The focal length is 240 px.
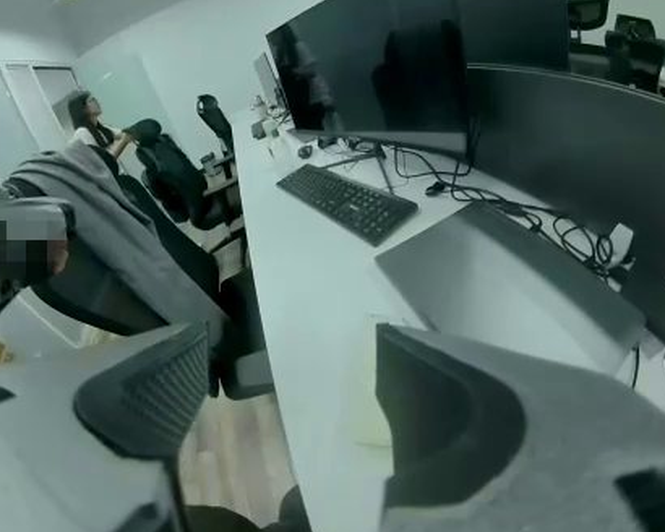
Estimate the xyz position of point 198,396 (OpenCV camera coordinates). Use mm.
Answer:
(-50, 55, 87)

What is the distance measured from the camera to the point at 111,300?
0.40m

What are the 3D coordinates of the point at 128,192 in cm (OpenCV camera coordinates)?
(-60.2, -19.2, 54.5)

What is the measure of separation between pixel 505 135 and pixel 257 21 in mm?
3885

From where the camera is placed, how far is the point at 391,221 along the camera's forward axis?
495 mm

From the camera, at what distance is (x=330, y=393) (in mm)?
326

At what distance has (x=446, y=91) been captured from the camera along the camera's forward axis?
0.36 m

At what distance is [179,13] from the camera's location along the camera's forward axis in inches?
67.86

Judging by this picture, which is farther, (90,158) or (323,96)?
(323,96)

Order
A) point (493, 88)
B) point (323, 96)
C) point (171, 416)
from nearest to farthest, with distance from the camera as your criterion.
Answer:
point (171, 416)
point (493, 88)
point (323, 96)

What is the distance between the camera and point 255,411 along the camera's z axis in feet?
3.21

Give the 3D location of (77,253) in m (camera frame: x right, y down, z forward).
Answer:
(-0.513, 0.008, 0.341)

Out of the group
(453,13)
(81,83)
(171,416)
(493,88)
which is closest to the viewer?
(171,416)

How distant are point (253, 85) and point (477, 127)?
3.60 meters

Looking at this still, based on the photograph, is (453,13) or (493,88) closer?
(453,13)

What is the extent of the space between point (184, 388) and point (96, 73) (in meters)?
4.37

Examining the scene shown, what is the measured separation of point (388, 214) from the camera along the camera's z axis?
0.51 m

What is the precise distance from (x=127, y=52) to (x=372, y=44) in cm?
392.8

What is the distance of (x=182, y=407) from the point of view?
7.5 cm

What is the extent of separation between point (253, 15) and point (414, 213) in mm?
3928

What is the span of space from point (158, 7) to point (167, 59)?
809 mm

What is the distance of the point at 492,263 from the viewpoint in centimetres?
36.4

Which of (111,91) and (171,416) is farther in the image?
(111,91)
